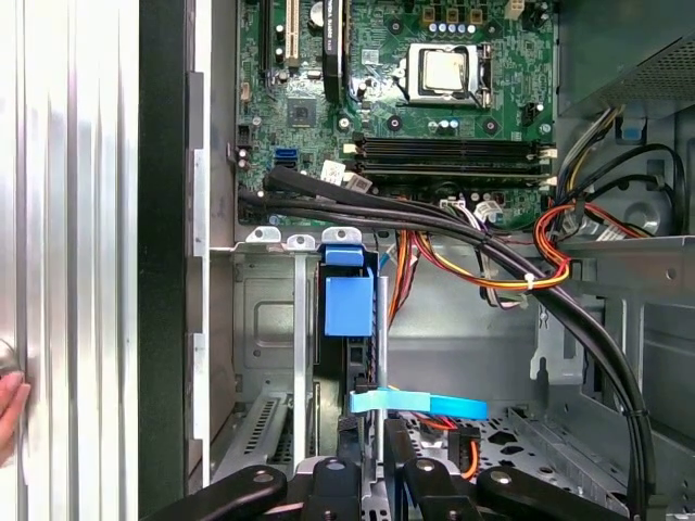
Could you estimate how far the spot at (399, 291) is from the camera in mm? Roughly is fine. About 279 mm.
What's the distance to the spot at (506, 312) from the camera position in mm? Roughly is fine. About 352 mm.
What is the depth value of the spot at (545, 180) in mm? Roughly is fine. About 315 mm.
I want to know how far the spot at (251, 172) is from the camera. Answer in mm. Roughly is fine. About 326 mm.
